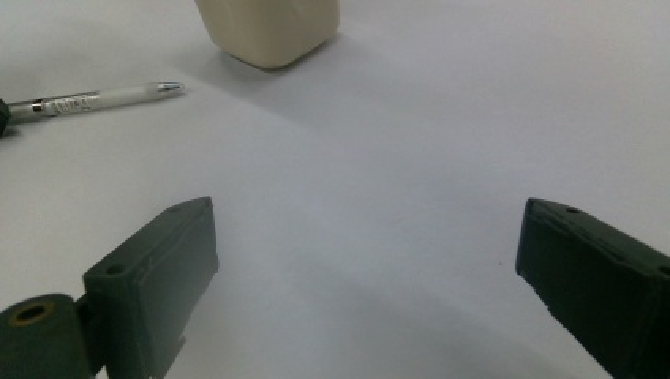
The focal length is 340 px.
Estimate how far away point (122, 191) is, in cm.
18.1
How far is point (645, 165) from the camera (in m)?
0.160
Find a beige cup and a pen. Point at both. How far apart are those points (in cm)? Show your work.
Beige cup: pixel (269, 30), depth ≈ 21.1 cm
Pen: pixel (24, 111), depth ≈ 22.3 cm
Difference across the image ≈ 16.9 cm
Depth difference = 22.3 - 21.1 = 1.2 cm
Total distance = √(difference across the image² + depth difference²) = √(16.9² + 1.2²) = 16.9 cm
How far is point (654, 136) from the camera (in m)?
0.170
